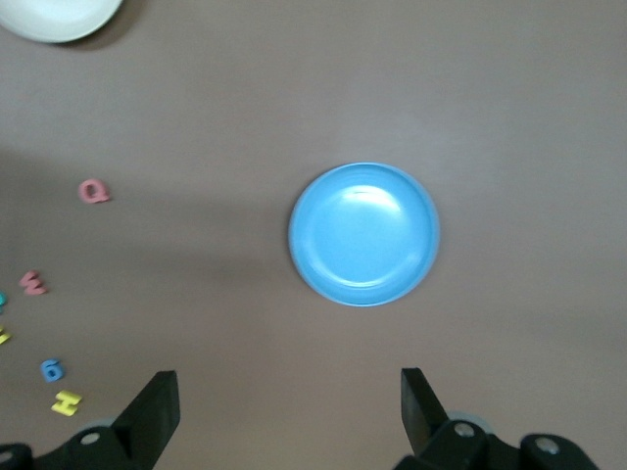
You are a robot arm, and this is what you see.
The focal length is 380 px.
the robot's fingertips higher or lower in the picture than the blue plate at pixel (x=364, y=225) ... lower
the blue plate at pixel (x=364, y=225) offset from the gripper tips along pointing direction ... 36.6 cm
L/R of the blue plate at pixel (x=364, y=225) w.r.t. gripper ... right
